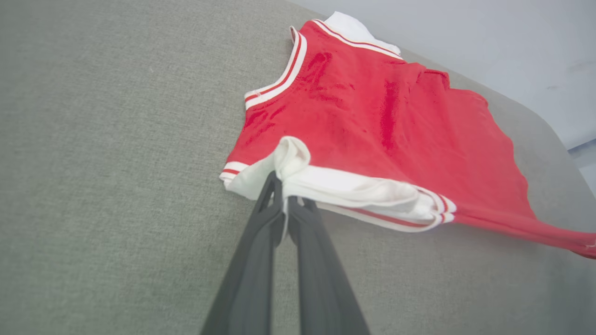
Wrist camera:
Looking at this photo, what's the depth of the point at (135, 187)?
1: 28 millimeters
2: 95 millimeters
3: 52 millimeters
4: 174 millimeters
4: 174 millimeters

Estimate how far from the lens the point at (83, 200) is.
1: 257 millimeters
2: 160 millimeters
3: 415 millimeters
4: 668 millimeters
2: 160 millimeters

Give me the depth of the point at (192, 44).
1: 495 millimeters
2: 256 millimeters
2: 256 millimeters

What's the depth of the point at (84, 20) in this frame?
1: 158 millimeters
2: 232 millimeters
2: 232 millimeters

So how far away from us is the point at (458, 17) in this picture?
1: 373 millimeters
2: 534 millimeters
2: 534 millimeters

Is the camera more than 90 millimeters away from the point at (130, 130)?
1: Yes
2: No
1: Yes

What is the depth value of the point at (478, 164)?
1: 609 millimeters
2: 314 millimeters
2: 314 millimeters

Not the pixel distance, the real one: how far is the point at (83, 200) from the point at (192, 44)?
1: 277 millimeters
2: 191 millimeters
2: 191 millimeters

